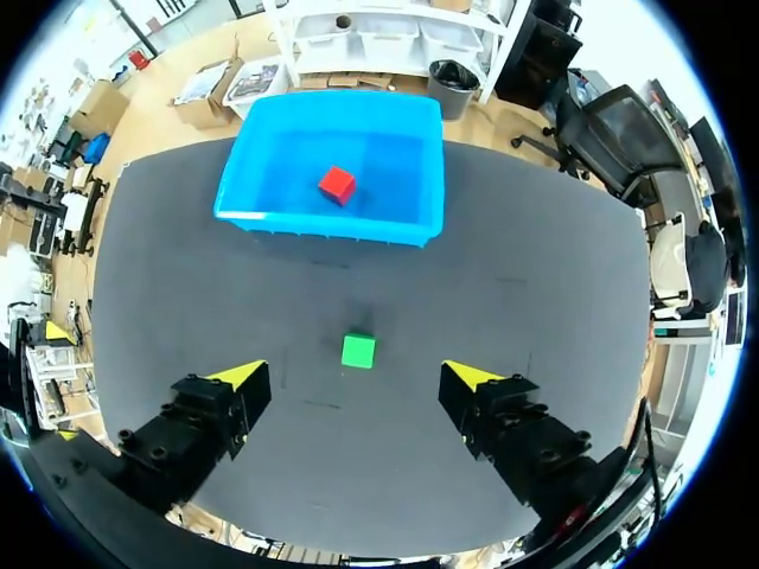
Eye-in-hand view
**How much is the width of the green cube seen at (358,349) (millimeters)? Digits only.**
33

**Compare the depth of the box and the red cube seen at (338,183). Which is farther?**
red cube

